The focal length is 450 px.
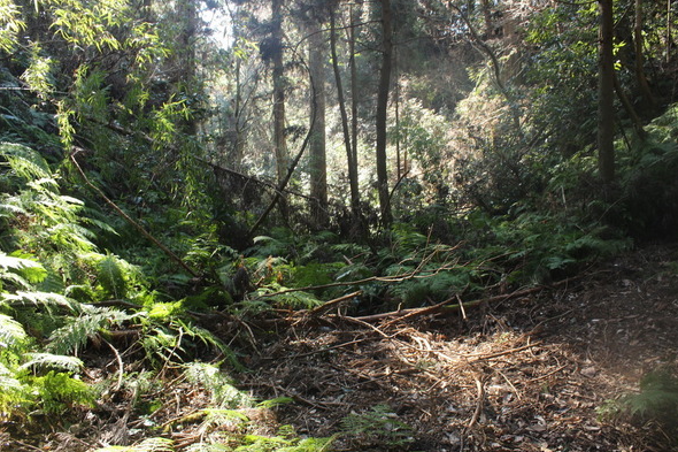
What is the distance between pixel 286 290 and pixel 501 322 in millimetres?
2115

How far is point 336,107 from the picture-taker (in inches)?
916

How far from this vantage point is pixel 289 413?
2.87 meters

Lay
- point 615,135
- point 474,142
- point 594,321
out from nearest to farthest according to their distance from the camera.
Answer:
point 594,321 < point 615,135 < point 474,142

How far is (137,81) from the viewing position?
5219 millimetres

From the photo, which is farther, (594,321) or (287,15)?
(287,15)

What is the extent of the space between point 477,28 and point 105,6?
13.9 metres

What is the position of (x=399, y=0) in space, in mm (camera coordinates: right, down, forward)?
(1749, -6528, 12901)

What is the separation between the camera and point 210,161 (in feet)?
22.9

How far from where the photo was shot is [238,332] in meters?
4.02

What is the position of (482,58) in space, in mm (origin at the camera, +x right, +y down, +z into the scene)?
(5841, -6849, 18164)

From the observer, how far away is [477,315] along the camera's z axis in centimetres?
455

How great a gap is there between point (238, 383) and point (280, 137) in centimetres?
1445

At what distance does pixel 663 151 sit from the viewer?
5.82m

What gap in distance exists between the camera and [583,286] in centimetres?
458

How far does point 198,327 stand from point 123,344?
635mm

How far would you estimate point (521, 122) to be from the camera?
1264 cm

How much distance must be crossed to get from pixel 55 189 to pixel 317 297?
2.80 metres

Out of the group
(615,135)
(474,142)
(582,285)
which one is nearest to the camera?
(582,285)

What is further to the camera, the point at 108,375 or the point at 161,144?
the point at 161,144

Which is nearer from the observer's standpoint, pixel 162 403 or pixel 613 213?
pixel 162 403

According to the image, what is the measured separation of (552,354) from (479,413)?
3.46 feet

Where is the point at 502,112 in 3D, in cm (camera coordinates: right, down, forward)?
(500, -347, 1358)
